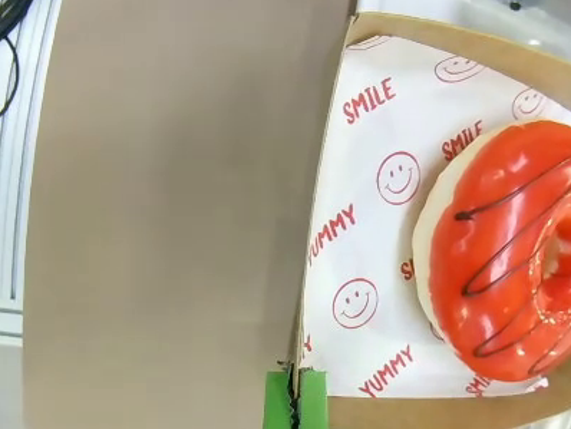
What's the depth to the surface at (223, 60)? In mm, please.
433 mm from the camera.
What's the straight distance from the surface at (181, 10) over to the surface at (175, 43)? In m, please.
They're about 0.030 m apart.
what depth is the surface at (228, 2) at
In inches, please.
Its depth is about 16.8 in.
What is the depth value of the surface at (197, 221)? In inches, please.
The depth is 17.7 in.
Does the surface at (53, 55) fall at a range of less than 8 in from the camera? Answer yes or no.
No
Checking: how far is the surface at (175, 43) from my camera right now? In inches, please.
I'd say 16.5 in.
